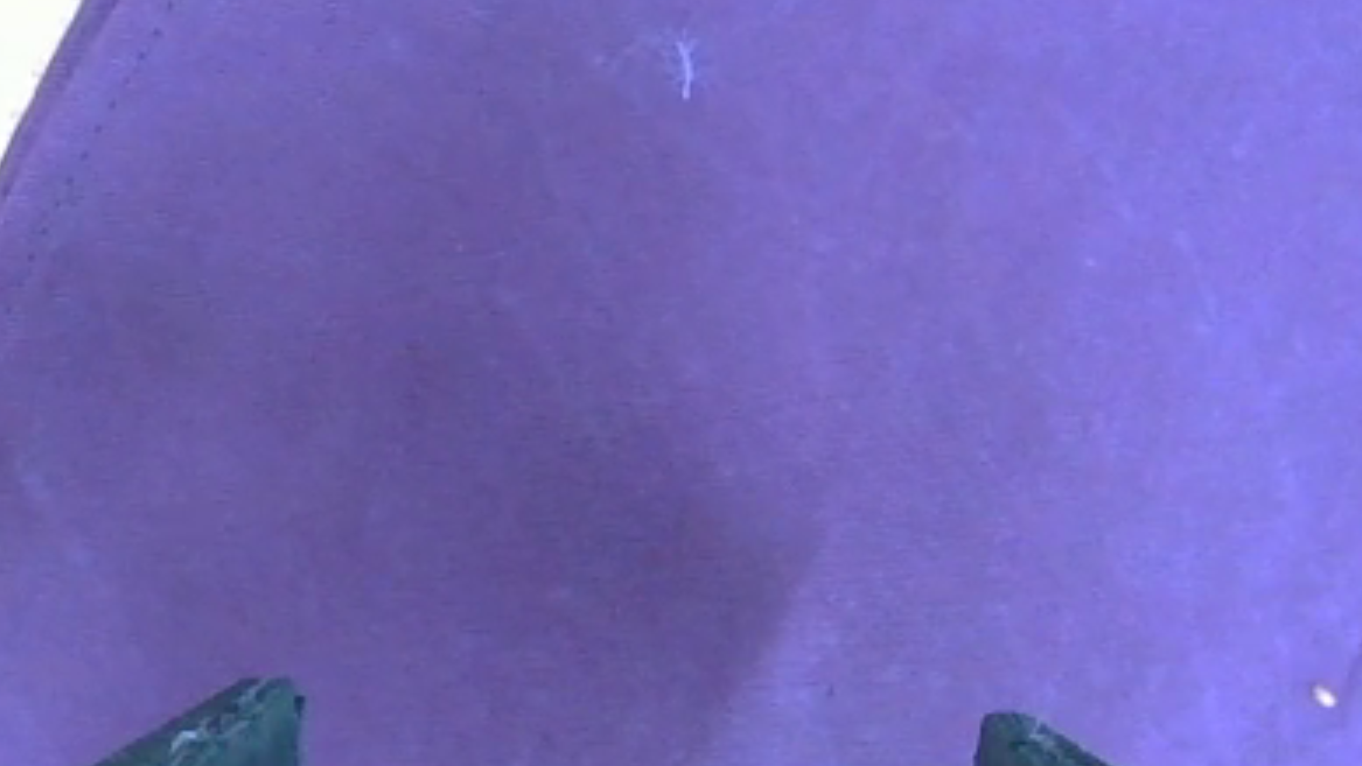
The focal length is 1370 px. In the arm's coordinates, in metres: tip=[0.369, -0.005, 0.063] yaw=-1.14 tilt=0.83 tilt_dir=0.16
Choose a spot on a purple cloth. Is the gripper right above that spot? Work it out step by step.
Purple cloth: at (691, 257)
Where the gripper would land: (540, 660)
Gap right in the picture: about 0.020 m
Gap up in the picture: about 0.058 m
Picture right, in the arm's axes = (cos(yaw), sin(yaw)) = (cos(-1.14), sin(-1.14)) = (0.418, -0.909)
Picture up, in the arm's axes = (-sin(yaw), cos(yaw)) = (0.909, 0.418)
Move = gap right * picture right + gap up * picture up = 0.020 * (0.418, -0.909) + 0.058 * (0.909, 0.418) = (0.061, 0.006) m
Goal = tip + move = (0.369, -0.005) + (0.061, 0.006) = (0.430, 0.001) m
Distance to move = sqrt(0.061^2 + 0.006^2) = 0.061 m
Lined up (within 0.02 m)? 0.061 >= 0.02, so no
